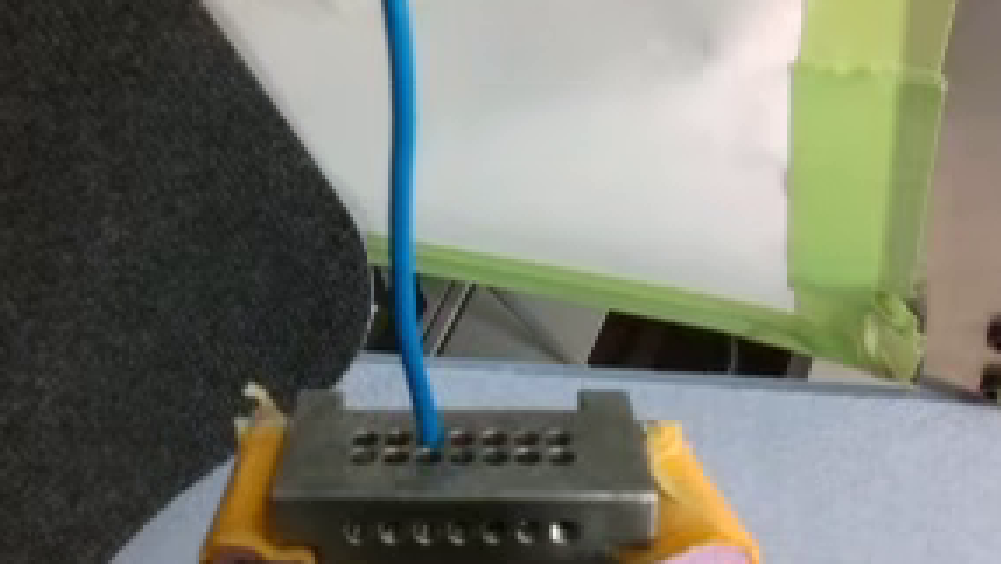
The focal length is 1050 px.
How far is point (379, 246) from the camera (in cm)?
51.5
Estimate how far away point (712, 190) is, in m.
0.379
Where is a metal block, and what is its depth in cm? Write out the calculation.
Location: (533, 495)
Edges: (278, 479), (649, 479)
Size in pixels = 649 − 278 = 371 px
Actual size ≈ 4.0 cm
Distance from the camera = focal length × actual size ÷ size in pixels = 1050 × 4.0 ÷ 371 = 11.3 cm
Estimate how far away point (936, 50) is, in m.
0.296
